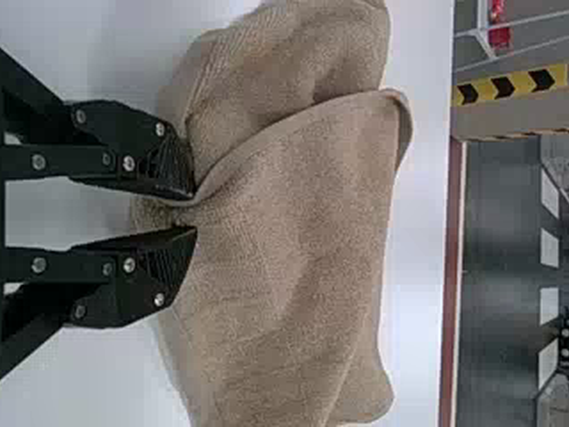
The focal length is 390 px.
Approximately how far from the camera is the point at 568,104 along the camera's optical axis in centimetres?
198.6

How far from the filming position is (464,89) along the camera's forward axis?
210.7 centimetres

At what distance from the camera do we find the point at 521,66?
1883 millimetres

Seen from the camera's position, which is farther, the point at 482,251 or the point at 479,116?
the point at 482,251

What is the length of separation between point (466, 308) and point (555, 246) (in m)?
4.976

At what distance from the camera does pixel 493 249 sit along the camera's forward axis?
3683 mm

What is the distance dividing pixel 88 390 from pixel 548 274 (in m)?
7.359

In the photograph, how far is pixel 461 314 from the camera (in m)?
3.005

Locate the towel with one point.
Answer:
(283,214)

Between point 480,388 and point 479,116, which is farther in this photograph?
point 480,388

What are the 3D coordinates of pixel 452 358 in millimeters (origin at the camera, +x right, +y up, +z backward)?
(1286, -1113, -2827)

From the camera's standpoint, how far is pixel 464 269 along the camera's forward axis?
10.100 feet

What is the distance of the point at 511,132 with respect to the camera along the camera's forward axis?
2493 millimetres

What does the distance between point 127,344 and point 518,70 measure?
89.51 inches

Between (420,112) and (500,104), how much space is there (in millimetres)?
2000

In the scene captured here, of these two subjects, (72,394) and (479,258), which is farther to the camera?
(479,258)

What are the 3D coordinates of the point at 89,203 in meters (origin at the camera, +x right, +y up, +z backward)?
(-0.123, 0.006, -0.261)

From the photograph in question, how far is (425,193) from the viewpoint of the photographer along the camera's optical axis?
0.521 meters
